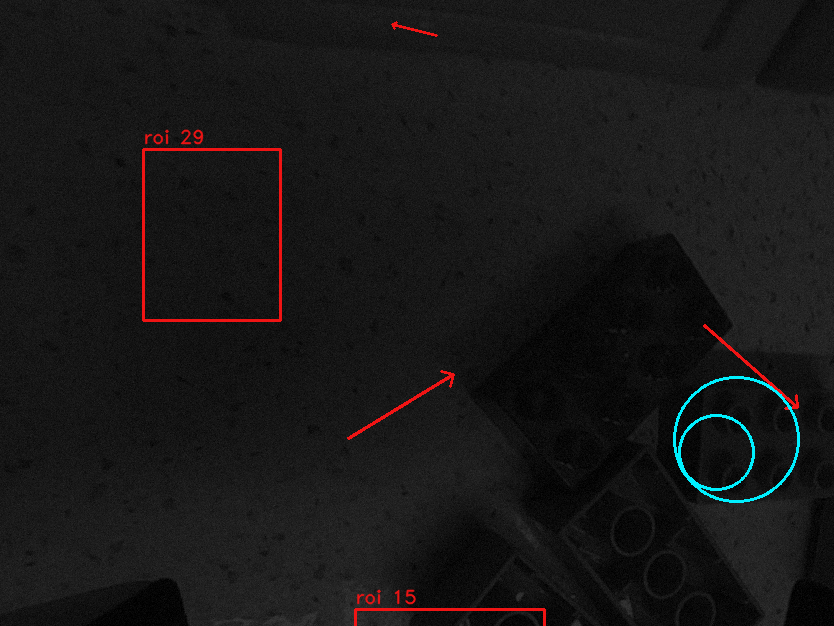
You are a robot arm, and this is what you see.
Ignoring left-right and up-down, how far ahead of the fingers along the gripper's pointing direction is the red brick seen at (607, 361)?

About 7.1 cm, forward only.

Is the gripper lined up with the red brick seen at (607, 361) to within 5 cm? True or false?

true

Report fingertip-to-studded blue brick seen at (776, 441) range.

About 11.7 cm from the studded blue brick seen at (776, 441).

